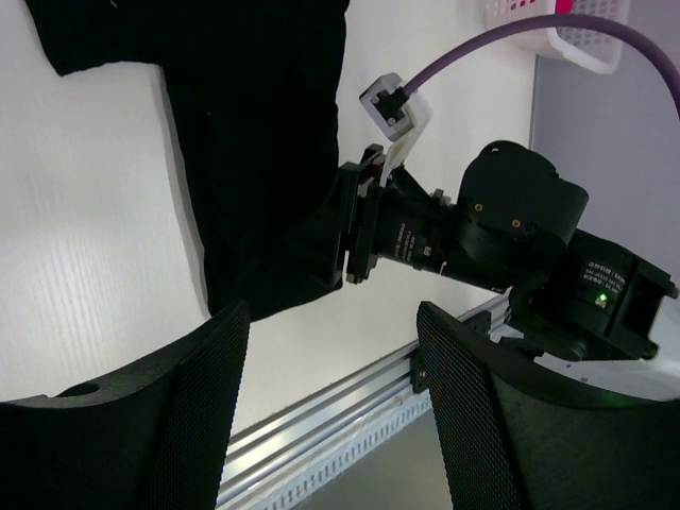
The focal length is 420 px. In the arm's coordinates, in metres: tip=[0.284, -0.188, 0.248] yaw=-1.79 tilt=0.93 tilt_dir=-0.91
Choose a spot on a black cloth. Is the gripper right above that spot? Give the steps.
Black cloth: at (251, 68)
Where the gripper would land: (139, 232)
Error right in the picture ≈ 0.090 m
Error up in the picture ≈ 0.128 m
Picture right, in the arm's axes = (cos(yaw), sin(yaw)) = (cos(-1.79), sin(-1.79)) = (-0.217, -0.976)
Picture up, in the arm's axes = (-sin(yaw), cos(yaw)) = (0.976, -0.217)
Move = error right × picture right + error up × picture up = 0.090 × (-0.217, -0.976) + 0.128 × (0.976, -0.217) = (0.105, -0.116) m
Target = tip + move = (0.284, -0.188) + (0.105, -0.116) = (0.389, -0.304) m
Length of the move = √(0.105² + (-0.116)²) = 0.156 m
Lined up (within 0.02 m)? 0.156 ≥ 0.02, so no
